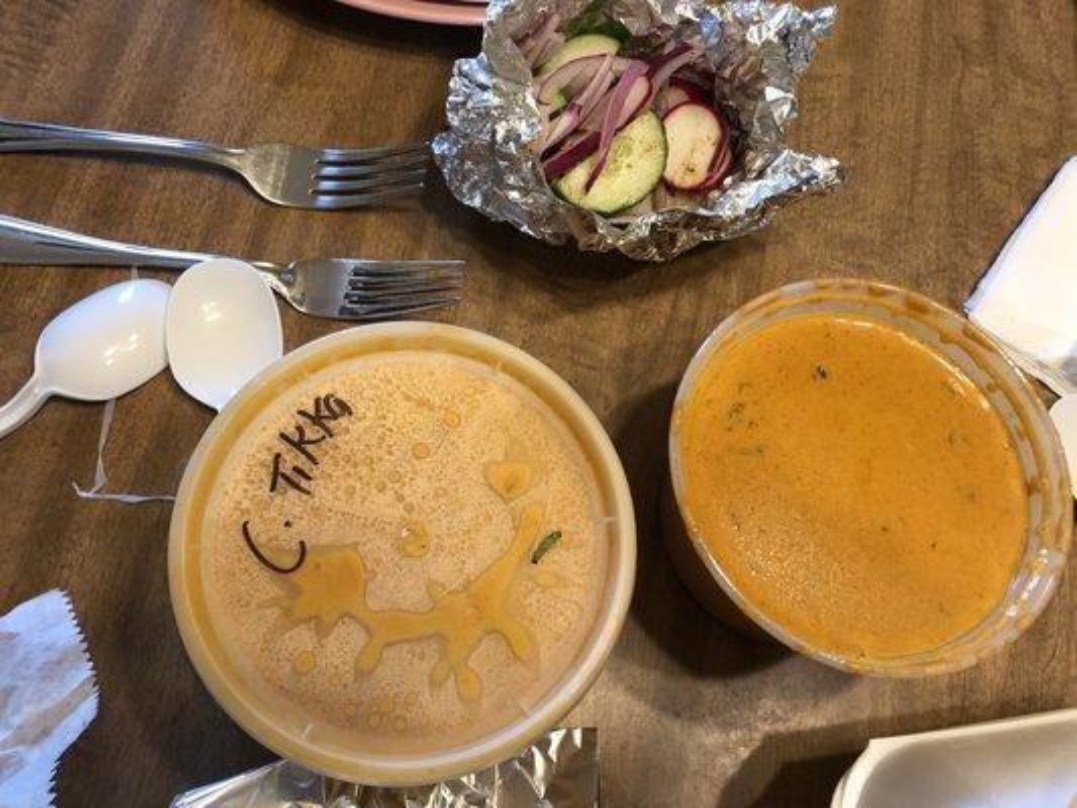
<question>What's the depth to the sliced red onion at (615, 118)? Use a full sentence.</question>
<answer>The range from the camera to the sliced red onion at (615, 118) is 39.8 cm.</answer>
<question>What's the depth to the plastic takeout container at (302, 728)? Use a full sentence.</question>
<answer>The range from the camera to the plastic takeout container at (302, 728) is 31.7 cm.</answer>
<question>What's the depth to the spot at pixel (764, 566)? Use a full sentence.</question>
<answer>The range from the camera to the spot at pixel (764, 566) is 34.8 cm.</answer>
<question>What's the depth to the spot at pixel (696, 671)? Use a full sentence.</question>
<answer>The range from the camera to the spot at pixel (696, 671) is 36.7 cm.</answer>
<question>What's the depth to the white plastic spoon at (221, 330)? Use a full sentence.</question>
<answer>The range from the camera to the white plastic spoon at (221, 330) is 38.7 cm.</answer>
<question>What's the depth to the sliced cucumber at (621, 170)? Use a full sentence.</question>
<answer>The range from the camera to the sliced cucumber at (621, 170) is 39.6 cm.</answer>
